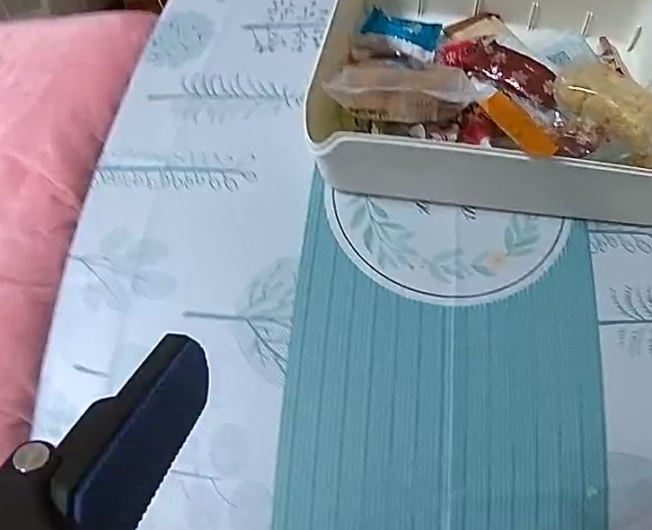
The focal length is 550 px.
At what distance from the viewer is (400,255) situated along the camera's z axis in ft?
1.39

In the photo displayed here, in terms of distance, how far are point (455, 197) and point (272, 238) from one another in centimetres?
14.8

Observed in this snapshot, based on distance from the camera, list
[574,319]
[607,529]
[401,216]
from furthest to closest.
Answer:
[401,216], [574,319], [607,529]

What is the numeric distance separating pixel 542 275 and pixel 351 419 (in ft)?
0.60

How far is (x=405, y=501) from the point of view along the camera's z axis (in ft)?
1.15

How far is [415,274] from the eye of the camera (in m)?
0.42

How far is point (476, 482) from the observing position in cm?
35.0

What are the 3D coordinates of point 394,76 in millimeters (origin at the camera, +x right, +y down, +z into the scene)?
(46, -130, 368)

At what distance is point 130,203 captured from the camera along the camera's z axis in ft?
1.53

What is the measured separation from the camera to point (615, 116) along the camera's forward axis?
36.6 centimetres

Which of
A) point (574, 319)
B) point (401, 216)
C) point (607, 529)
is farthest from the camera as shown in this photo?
point (401, 216)

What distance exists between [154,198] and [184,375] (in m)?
0.39

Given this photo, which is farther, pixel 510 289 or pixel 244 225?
pixel 244 225

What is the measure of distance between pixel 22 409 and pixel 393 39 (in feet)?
1.86

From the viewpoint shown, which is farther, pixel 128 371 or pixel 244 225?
pixel 244 225

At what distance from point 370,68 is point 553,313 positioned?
0.744 feet

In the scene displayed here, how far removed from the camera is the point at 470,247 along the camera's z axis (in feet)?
1.39

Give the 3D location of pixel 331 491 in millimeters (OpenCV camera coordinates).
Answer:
(-1, 155, 358)

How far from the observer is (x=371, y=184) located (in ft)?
1.39

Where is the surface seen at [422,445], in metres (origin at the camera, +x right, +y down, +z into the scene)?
(0.062, 0.125, 0.365)

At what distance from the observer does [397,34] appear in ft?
1.62

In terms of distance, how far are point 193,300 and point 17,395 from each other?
1.022 ft
